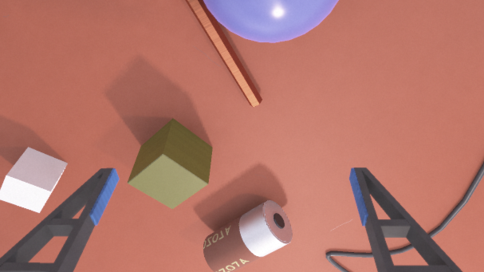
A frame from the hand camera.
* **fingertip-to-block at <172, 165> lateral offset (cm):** 4 left
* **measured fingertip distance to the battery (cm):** 14
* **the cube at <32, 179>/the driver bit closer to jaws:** driver bit
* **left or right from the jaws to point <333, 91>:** right
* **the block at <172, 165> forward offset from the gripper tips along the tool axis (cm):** 6
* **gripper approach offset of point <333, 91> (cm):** 9
